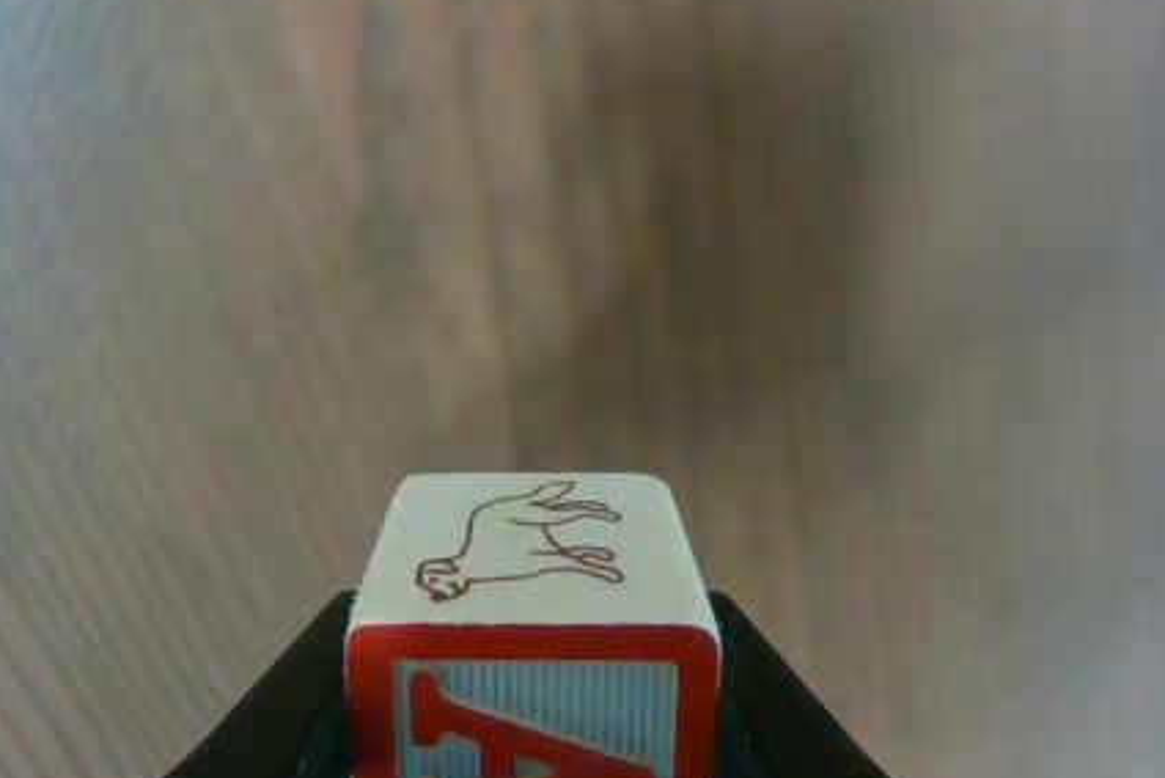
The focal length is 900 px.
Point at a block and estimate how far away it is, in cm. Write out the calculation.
Pixel: (531, 630)
Endpoints: (347, 646), (718, 646)
Size in pixels = 718 - 347 = 371 px
Real size ~ 2.9 cm
Distance from the camera = focal length * real size / size in pixels = 900 * 2.9 / 371 = 7.0 cm
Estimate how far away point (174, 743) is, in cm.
16.9
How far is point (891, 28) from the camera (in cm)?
18.2
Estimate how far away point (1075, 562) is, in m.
0.250
